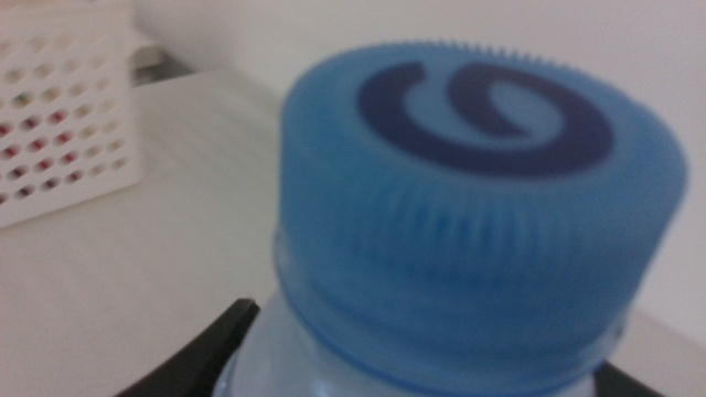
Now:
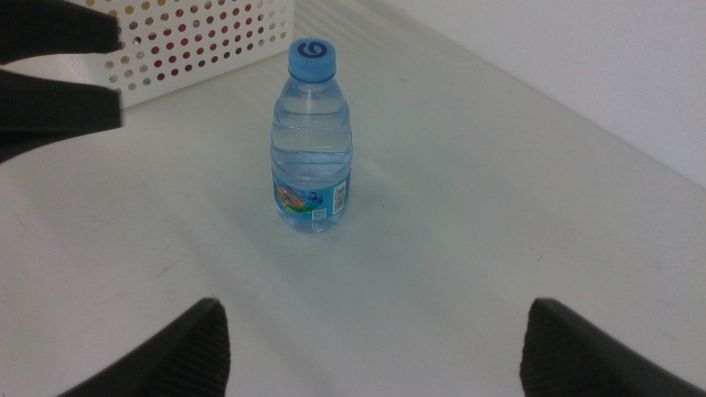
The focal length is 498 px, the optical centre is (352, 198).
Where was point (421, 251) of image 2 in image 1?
out of view
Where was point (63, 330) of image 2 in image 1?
out of view
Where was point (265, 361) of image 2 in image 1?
out of view
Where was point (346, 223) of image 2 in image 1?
out of view
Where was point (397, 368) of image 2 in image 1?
out of view
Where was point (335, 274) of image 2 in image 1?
out of view
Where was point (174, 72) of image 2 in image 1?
out of view
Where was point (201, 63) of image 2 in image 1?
out of view
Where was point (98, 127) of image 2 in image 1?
moved
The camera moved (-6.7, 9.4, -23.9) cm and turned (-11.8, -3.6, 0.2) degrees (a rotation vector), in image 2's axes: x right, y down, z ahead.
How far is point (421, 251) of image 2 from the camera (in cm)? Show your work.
In image 1: out of view, so can't triangulate
Depth by eye ~ 44.0 cm
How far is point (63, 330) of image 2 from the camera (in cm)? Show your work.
In image 1: out of view, so can't triangulate
Depth by eye ~ 36.7 cm
